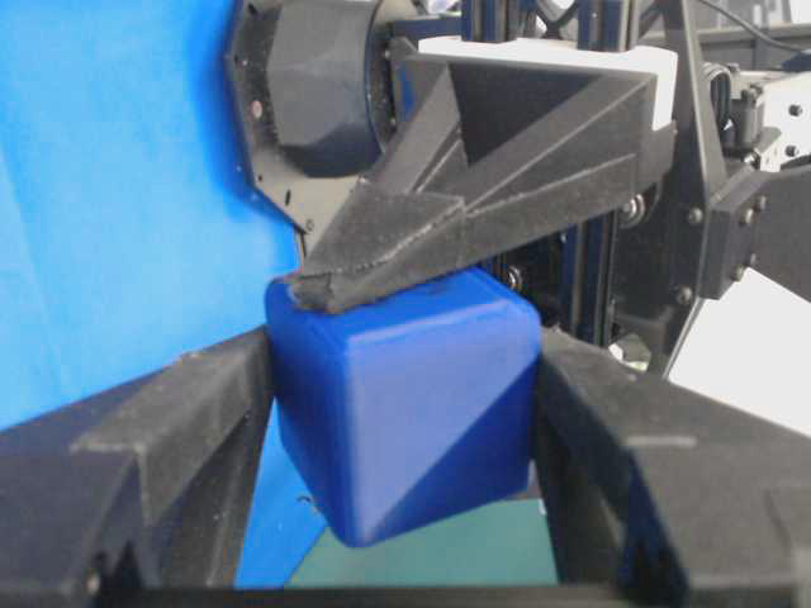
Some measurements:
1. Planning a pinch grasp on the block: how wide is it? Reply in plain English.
Close to 0.046 meters.
